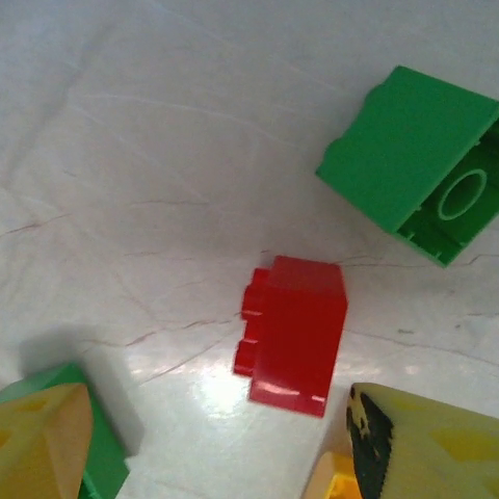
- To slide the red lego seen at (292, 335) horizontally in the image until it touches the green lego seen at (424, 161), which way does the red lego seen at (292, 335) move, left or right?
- Right.
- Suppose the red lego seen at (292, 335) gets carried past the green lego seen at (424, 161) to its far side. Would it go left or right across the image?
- Right.
